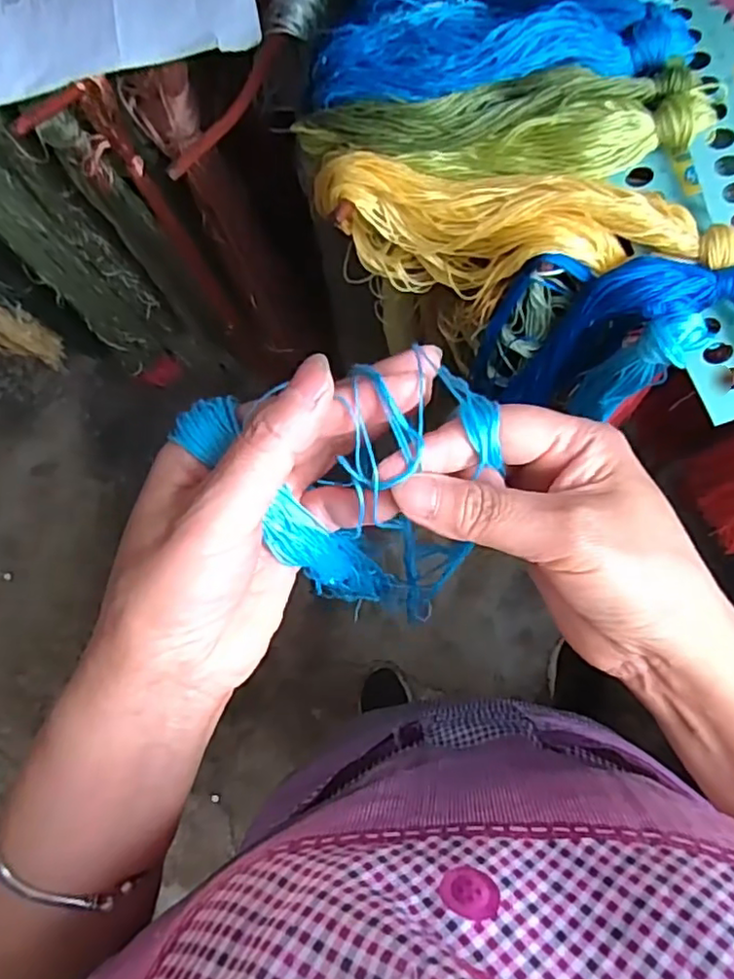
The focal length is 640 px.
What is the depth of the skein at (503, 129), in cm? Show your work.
Opposite edges: (292, 126), (716, 118)
Physical size ≈ 20.4 cm
Apparent size = √((716 - 292)² + (126 - 118)²) = 424 px
Distance = focal length · physical size / apparent size = 640 · 20.4 / 424 = 30.8 cm
